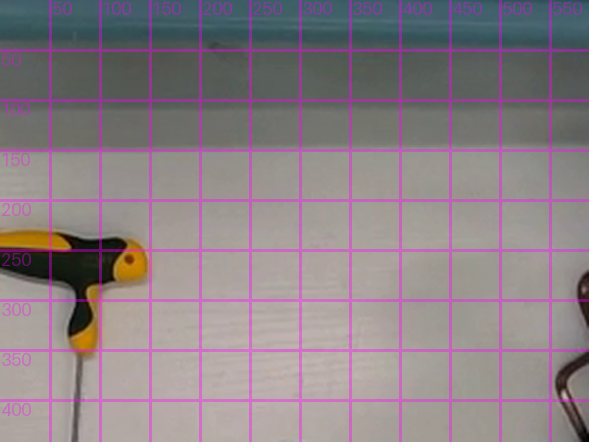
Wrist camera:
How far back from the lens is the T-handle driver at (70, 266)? 38.8 cm
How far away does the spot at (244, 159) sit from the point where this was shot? 44.2 cm
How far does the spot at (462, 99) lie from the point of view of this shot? 49.3 cm
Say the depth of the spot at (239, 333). 42.3 cm
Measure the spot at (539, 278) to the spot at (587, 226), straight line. 4.2 cm
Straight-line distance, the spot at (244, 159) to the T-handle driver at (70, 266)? 10.5 cm
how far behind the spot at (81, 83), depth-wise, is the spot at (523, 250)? 6.7 cm
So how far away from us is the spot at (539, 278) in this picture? 48.8 cm
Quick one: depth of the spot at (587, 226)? 50.5 cm
